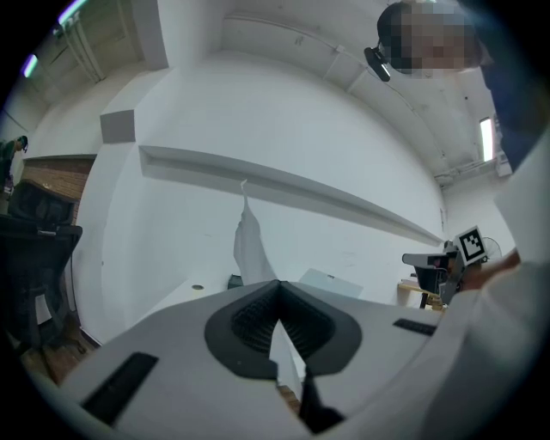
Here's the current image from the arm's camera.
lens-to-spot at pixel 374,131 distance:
44.9 inches
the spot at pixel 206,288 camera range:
24.1 inches
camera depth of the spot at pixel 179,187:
27.3 inches
